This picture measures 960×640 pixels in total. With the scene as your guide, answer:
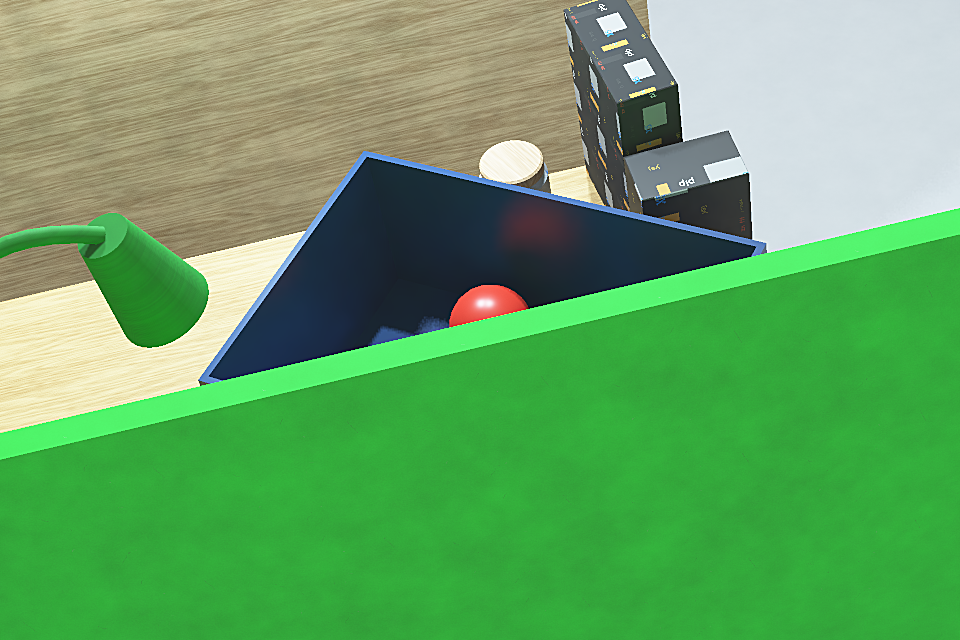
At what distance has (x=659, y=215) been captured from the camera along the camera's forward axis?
162.8 centimetres

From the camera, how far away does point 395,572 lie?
3.787 ft

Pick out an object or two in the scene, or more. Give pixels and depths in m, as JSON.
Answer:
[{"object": "box", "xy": [618, 93], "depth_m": 1.637}]

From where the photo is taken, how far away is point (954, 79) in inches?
119.01

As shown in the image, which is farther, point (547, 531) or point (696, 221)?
point (696, 221)

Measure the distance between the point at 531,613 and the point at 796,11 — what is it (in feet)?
7.183

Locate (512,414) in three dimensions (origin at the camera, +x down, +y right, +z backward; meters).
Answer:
(0.056, 0.019, -1.064)

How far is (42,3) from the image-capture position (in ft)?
6.643

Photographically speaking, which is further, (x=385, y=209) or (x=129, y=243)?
(x=385, y=209)

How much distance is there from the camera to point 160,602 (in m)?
1.133

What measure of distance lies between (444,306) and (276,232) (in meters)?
0.606

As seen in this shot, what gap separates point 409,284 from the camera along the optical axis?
180.9 cm

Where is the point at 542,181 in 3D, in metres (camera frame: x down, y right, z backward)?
(-0.134, 0.061, -1.745)

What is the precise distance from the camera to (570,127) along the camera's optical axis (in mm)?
2295

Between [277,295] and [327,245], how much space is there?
8.7cm

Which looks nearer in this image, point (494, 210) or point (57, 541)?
point (57, 541)

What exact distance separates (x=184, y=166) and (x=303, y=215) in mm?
175

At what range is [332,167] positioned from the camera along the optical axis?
227.2 centimetres
